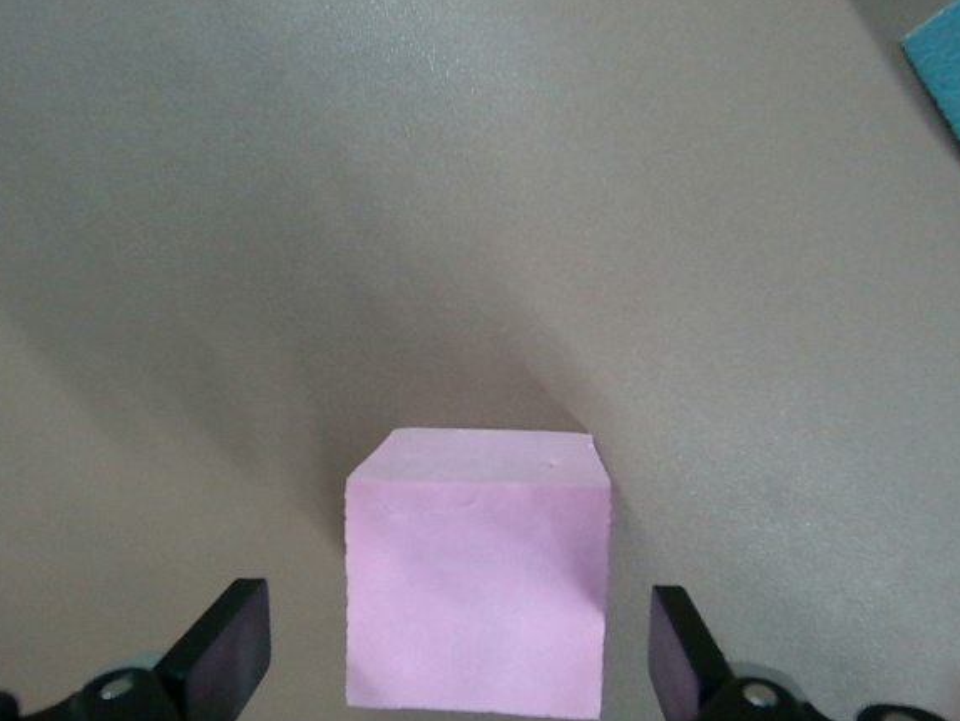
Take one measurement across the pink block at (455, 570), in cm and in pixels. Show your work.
Physical span ≈ 6.2 cm
Edges: (346, 565), (605, 577)
Span in the image = √((605 − 346)² + (577 − 565)²) = 259 px
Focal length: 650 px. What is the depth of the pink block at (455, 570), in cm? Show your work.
Depth = focal length × physical span / span in the image = 650 × 6.2 / 259 = 15.6 cm
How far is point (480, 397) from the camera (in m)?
0.210
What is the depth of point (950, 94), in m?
0.183
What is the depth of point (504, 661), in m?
0.155
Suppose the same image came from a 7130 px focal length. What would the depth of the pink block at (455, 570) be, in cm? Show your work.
Depth = focal length × physical span / span in the image = 7130 × 6.2 / 259 = 170.7 cm
